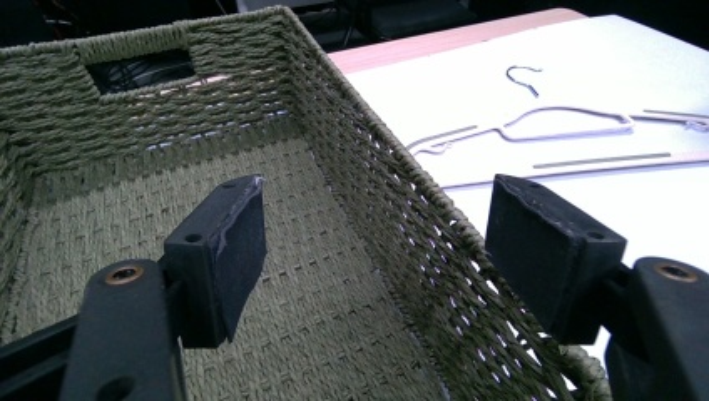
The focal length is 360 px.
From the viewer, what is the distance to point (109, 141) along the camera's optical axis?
332mm

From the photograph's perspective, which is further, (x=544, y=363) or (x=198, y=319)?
(x=544, y=363)

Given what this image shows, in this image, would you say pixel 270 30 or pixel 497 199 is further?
pixel 270 30

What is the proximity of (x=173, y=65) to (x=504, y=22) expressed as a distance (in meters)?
1.23

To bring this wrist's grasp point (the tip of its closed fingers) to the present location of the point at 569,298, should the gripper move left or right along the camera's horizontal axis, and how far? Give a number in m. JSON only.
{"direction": "right", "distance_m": 0.041}

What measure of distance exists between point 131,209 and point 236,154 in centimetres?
10.4

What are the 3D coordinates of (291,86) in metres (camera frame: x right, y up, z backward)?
(-0.063, 0.116, -0.365)

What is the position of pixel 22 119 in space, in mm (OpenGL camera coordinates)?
(-273, 67, -296)

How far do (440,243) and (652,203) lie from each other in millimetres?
279

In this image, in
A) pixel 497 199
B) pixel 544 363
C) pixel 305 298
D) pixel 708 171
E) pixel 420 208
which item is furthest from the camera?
pixel 708 171

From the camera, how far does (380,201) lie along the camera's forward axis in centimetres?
23.8

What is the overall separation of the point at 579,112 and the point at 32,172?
569 millimetres

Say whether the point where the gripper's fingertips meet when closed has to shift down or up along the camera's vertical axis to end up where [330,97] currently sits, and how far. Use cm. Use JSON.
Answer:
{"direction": "up", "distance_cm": 7.3}

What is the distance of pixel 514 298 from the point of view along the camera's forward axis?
0.476 ft

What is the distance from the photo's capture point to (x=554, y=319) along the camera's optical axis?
8.0 centimetres

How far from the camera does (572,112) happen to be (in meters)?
0.43

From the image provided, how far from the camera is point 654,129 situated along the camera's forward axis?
16.13 inches

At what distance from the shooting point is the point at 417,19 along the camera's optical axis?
1.15m

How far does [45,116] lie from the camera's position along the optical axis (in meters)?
0.30

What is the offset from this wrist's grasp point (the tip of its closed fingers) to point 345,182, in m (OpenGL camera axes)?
(-0.012, 0.010, -0.186)

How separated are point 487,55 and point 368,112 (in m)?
0.38

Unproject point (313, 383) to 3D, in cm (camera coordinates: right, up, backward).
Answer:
(-2.5, -11.1, -22.0)

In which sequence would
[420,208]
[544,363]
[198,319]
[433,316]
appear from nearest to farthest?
[198,319] → [544,363] → [420,208] → [433,316]

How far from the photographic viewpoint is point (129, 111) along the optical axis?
32.3 cm

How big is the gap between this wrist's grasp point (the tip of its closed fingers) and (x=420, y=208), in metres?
0.09

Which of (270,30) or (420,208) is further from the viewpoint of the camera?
(270,30)

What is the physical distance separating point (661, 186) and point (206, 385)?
1.403 feet
